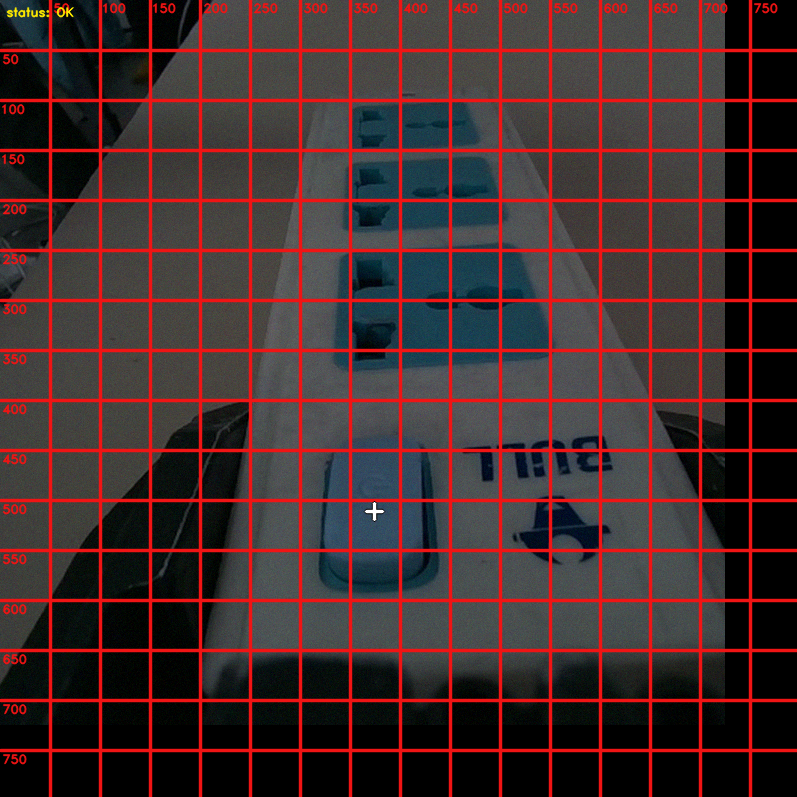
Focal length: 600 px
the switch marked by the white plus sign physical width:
0.011 m.
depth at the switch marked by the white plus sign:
0.065 m.
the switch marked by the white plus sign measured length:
0.017 m.
